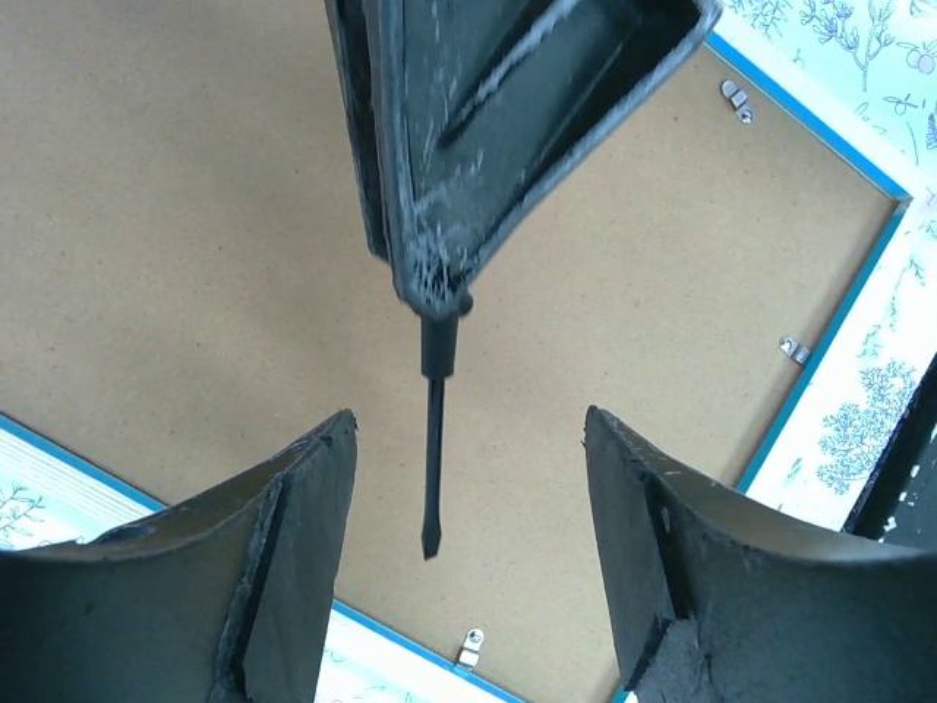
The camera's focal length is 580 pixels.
What's the spacing between the jaw tips and the metal clip at (734, 94), in millimetres? Answer: 229mm
